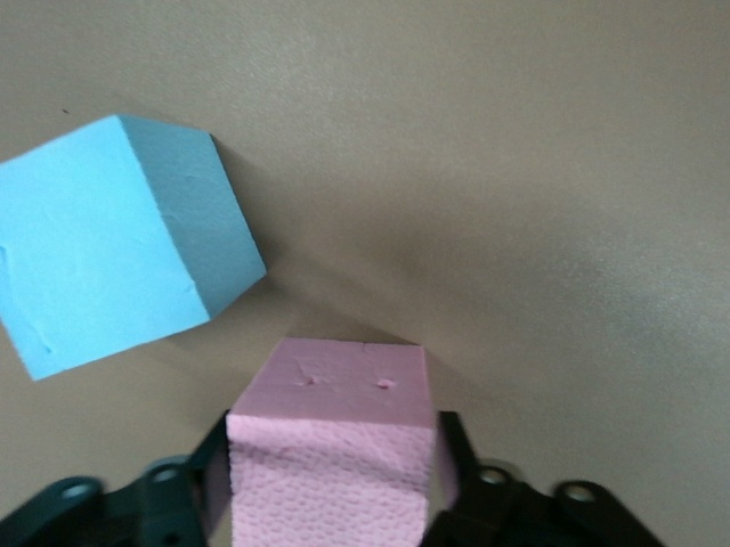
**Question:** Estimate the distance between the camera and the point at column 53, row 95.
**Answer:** 0.168 m

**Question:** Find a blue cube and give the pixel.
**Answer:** column 114, row 238

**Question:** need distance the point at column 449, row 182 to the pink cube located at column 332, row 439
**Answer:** 0.102 m

